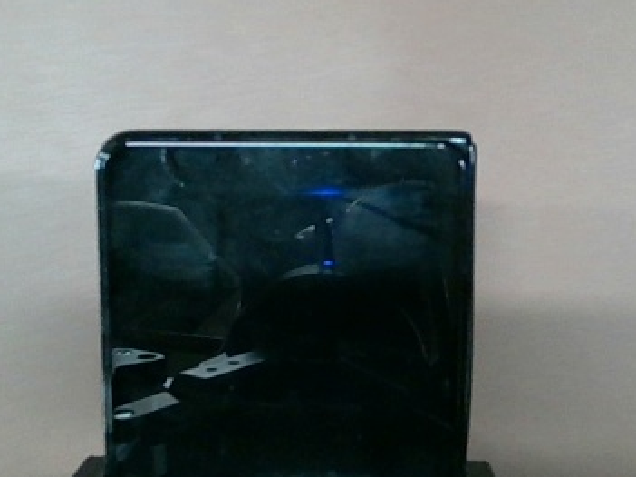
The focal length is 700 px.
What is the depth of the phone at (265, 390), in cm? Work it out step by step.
Physical size ≈ 6.8 cm
Opposite edges: (106, 390), (468, 390)
Size in the image = 468 - 106 = 362 px
Distance from the camera = focal length · physical size / size in the image = 700 · 6.8 / 362 = 13.1 cm
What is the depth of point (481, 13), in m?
0.191
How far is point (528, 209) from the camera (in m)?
0.194
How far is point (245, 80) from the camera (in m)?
0.185
